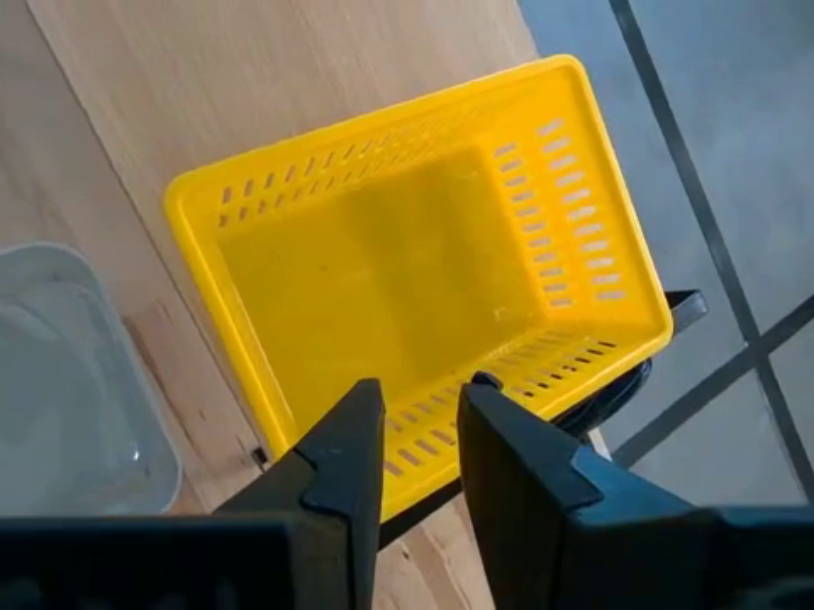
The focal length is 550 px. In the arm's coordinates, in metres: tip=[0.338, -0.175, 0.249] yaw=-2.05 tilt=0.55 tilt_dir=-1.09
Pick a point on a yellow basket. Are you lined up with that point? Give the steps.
Yellow basket: pixel (416, 251)
Going straight down, the gripper lands at: (302, 377)
Offset right in the picture ≈ 0.048 m
Offset up in the picture ≈ 0.053 m
Picture right, in the arm's axes = (cos(yaw), sin(yaw)) = (cos(-2.05), sin(-2.05)) = (-0.461, -0.887)
Picture up, in the arm's axes = (-sin(yaw), cos(yaw)) = (0.887, -0.461)
Move = offset right · picture right + offset up · picture up = 0.048 · (-0.461, -0.887) + 0.053 · (0.887, -0.461) = (0.025, -0.067) m
Target = tip + move = (0.338, -0.175) + (0.025, -0.067) = (0.363, -0.242) m
Length of the move = √(0.025² + (-0.067)²) = 0.072 m
Lined up (within 0.02 m)? 0.072 ≥ 0.02, so no
